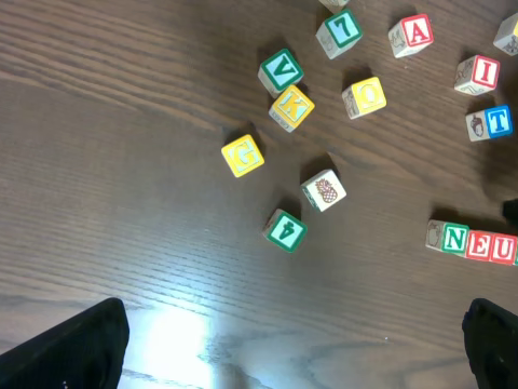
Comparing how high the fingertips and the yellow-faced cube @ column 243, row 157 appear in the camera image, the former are lower.
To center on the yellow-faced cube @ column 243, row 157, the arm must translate left.
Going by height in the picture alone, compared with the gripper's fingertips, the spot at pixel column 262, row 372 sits lower.
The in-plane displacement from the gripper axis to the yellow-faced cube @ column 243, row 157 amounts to 44 mm to the left and 37 mm down.
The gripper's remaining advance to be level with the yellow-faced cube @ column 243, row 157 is 229 mm.
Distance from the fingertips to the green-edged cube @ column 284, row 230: 232 mm.
